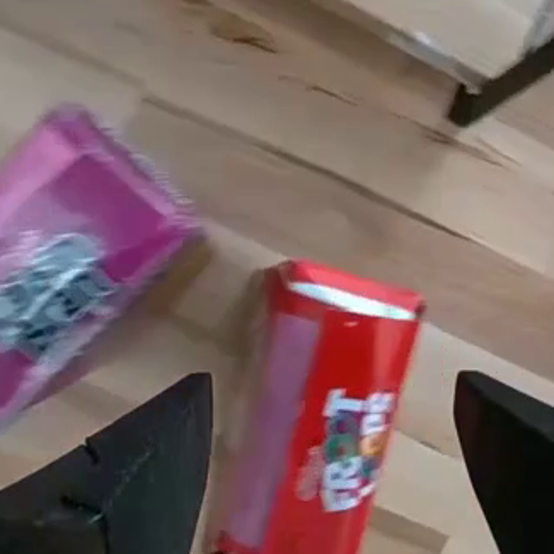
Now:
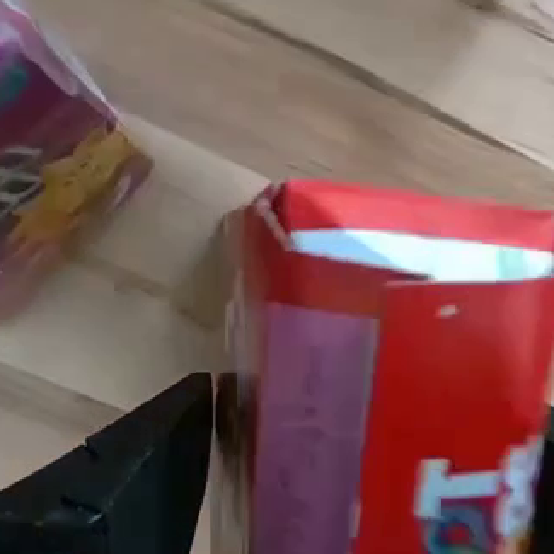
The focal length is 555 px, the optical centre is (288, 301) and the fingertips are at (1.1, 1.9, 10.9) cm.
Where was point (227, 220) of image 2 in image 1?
[256, 274]
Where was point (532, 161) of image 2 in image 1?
[480, 245]
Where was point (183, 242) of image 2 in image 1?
[228, 299]
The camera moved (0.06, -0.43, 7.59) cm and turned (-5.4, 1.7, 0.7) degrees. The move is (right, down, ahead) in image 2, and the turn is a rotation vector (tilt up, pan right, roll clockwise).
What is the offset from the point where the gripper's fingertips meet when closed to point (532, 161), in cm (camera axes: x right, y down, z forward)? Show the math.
Same point in image 1: (480, 245)
Lens distortion: small
With the camera's turn undone = (480, 245) rotated by (5.4, -1.7, -0.7) degrees = (463, 190)
Shift in x = 463 − 532 = -69 px
Pixels from centre = 463 − 288 = 175 px
Depth = (focal length × move right − pixels from centre × move ahead) / shift = (555 × 0.06 − 175 × 7.59) / (-69) = (33.3 − 1328.25) / (-69) = -1294.95 / (-69) = 18.8 cm
Right of the camera = (x − centre x) × depth / focal length = (532 − 288) × 18.8 / 555 = 8.3 cm
Down from the camera = (y − centre y) × depth / focal length = (161 − 301) × 18.8 / 555 = -4.7 cm
Offset = (right, down, depth) − fingertips = (8.3, -4.7, 18.8) − (1.1, 1.9, 10.9) = (7.2, -6.6, 7.9) cm
Between the fingers? no
